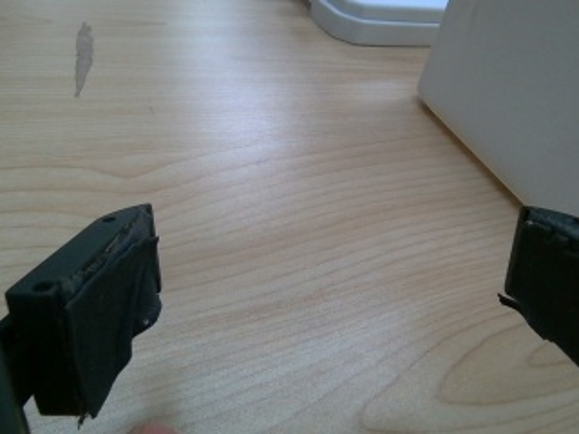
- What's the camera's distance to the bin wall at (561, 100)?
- 17.1 cm.
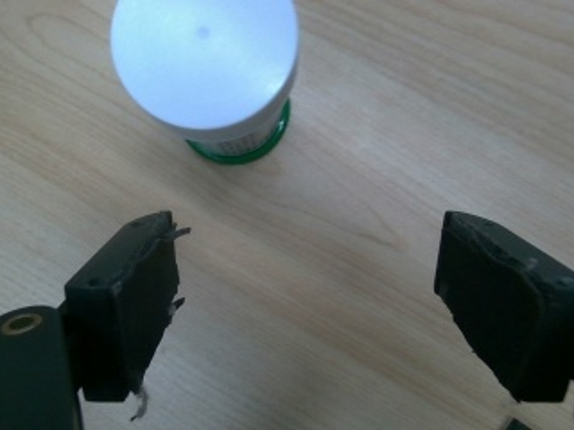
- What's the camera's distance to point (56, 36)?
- 13.4 cm.
